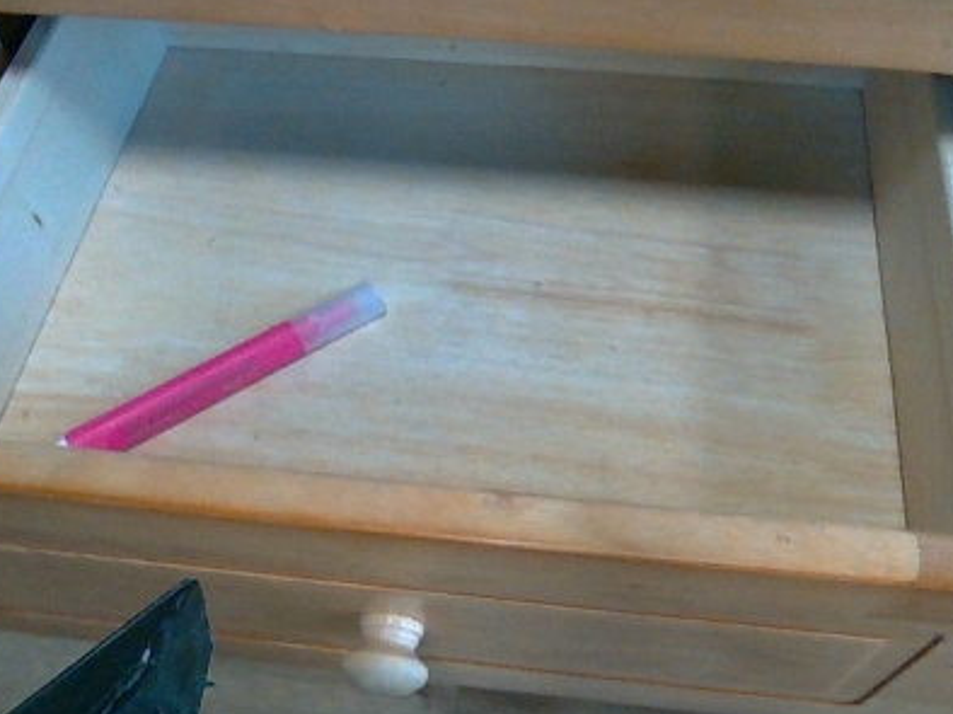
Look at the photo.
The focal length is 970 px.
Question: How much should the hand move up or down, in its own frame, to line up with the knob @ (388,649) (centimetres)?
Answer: down 13 cm

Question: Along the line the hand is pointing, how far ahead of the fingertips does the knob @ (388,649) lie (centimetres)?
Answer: about 12 cm

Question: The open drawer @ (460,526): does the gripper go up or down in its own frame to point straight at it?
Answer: down

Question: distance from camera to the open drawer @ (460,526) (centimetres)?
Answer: about 21 cm

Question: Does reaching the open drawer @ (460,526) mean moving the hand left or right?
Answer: left

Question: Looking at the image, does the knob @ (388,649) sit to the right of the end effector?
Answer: nope

